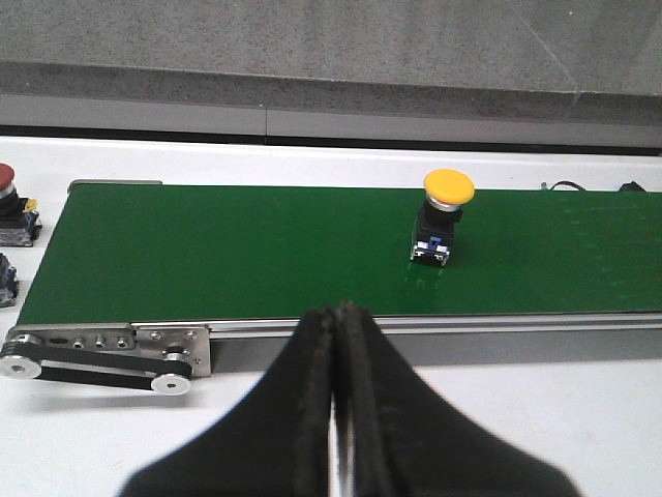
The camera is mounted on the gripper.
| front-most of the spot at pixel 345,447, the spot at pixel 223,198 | The spot at pixel 345,447. |
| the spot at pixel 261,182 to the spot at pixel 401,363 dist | 19.9 in. |
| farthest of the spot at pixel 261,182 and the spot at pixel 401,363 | The spot at pixel 261,182. |
